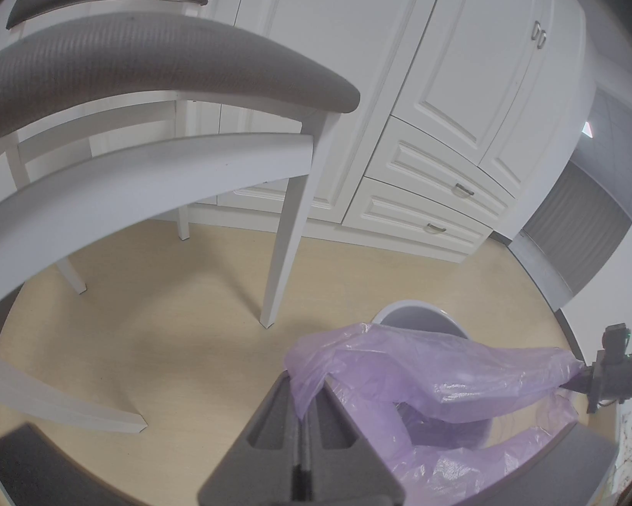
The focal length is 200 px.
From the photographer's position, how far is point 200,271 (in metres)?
0.471

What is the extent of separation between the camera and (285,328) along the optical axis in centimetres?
43.6

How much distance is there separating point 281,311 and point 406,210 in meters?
0.532

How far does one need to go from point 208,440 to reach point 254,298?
0.323 m

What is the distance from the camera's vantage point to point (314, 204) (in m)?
0.613

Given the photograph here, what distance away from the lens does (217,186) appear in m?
0.120

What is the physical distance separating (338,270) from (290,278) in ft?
0.547

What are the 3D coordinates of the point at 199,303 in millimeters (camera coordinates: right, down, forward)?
(-269, 114, 407)

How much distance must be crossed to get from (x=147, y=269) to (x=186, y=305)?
16.4cm

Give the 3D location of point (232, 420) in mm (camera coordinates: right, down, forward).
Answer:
(-143, 294, 261)

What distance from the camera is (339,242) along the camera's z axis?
74.5 cm

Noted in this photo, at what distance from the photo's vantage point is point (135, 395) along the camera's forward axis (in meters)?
0.220

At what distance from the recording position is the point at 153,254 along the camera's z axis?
45.2 cm

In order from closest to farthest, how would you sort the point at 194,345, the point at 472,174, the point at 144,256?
1. the point at 194,345
2. the point at 144,256
3. the point at 472,174

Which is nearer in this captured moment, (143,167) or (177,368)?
(143,167)

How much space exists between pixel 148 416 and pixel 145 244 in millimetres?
462

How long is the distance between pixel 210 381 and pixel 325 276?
1.349 feet

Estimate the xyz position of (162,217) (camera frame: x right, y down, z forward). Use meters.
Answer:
(-0.509, -0.129, 0.553)

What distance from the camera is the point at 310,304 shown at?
507 millimetres

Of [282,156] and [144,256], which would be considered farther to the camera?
[144,256]

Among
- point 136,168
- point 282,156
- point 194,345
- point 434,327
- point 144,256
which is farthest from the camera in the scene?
point 144,256

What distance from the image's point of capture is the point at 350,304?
21.52 inches

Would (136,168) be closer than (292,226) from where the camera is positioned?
Yes
